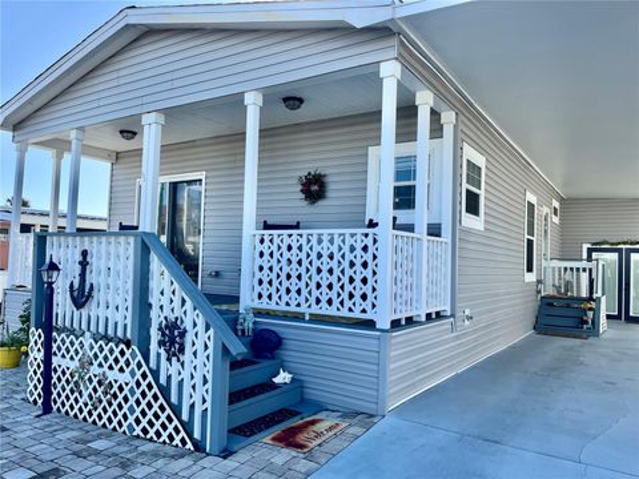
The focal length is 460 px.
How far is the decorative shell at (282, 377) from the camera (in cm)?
419.5
